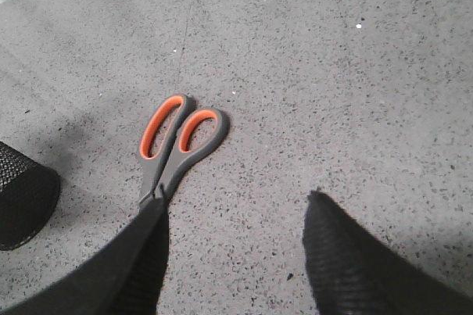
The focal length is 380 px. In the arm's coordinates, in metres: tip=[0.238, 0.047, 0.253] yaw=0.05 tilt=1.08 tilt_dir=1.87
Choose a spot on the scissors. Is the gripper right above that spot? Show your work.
Scissors: at (164, 168)
Where the gripper would land: (345, 310)
Gap right in the image ≈ -0.121 m
Gap up in the image ≈ 0.117 m
Image right, in the arm's axes = (cos(yaw), sin(yaw)) = (cos(0.05), sin(0.05)) = (0.999, 0.050)
Image up, in the arm's axes = (-sin(yaw), cos(yaw)) = (-0.050, 0.999)
Move = gap right × image right + gap up × image up = -0.121 × (0.999, 0.050) + 0.117 × (-0.050, 0.999) = (-0.127, 0.111) m
Target = tip + move = (0.238, 0.047) + (-0.127, 0.111) = (0.111, 0.158) m
Distance to move = √((-0.127)² + 0.111²) = 0.169 m
Lined up (within 0.02 m)? 0.169 ≥ 0.02, so no
